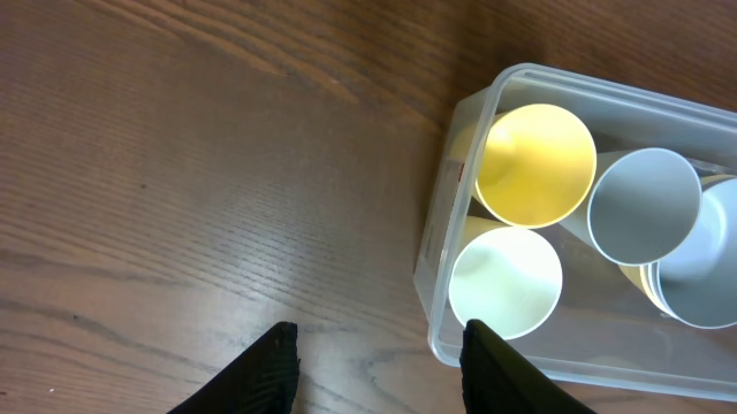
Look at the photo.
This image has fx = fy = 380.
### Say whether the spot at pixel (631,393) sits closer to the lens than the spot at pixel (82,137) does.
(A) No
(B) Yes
A

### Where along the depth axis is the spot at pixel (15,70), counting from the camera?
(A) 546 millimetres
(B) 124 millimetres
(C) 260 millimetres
C

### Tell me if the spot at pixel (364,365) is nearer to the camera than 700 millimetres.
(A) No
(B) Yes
B

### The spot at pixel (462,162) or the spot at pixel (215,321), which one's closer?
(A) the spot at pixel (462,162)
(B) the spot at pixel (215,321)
A

